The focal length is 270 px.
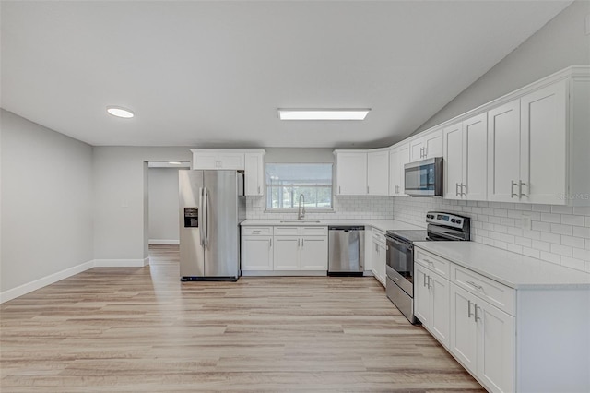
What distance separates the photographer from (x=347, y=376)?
2197 mm

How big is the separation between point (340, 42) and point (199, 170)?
3007mm

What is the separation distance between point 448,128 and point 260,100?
7.28 feet

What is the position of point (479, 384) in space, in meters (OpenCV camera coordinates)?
(1.43, 1.46, 2.11)

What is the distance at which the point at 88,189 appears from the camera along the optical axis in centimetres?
513

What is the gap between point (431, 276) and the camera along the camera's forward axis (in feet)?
8.72

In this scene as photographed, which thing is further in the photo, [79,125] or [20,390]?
[79,125]

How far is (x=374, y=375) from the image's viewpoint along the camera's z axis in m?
2.21

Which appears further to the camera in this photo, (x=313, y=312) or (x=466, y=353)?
(x=313, y=312)

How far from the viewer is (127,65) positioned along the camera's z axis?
270cm

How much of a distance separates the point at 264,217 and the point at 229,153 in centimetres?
138

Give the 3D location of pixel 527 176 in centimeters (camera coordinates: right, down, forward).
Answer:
(170, -14, 198)

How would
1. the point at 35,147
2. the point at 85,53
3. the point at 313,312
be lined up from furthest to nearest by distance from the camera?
the point at 35,147 → the point at 313,312 → the point at 85,53

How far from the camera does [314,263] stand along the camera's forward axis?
4.74m

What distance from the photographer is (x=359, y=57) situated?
2.63 metres

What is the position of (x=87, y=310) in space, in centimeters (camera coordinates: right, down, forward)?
(-260, 142, 339)

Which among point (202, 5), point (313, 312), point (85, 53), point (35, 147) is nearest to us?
point (202, 5)

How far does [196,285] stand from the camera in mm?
4324

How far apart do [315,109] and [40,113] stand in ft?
12.3

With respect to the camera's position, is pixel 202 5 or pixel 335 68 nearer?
pixel 202 5

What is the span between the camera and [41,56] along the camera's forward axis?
257cm

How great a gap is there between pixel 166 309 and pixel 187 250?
1242 mm

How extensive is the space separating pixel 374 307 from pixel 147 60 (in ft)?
12.4
